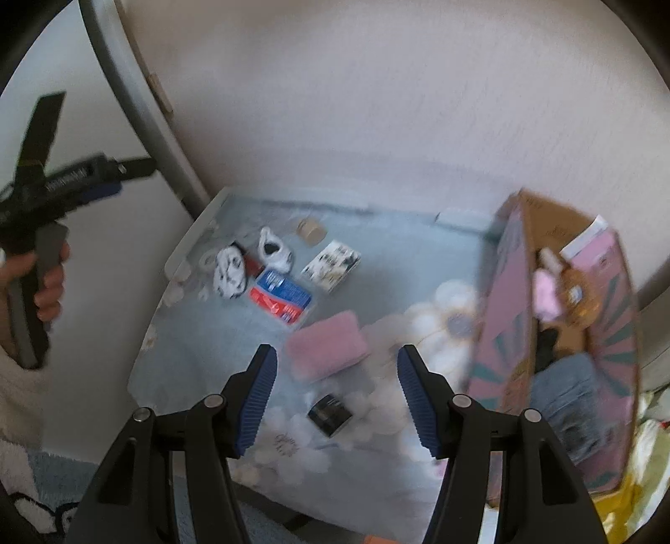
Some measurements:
* **farther from camera (point (228,132) vs point (308,388)):** point (228,132)
* **distance point (489,251) to point (228,132):** 391 mm
* **point (250,490) depth estimate:** 196 mm
* **point (489,251) depth (from camera):** 301 mm
* **point (286,129) depth estimate:** 274 mm
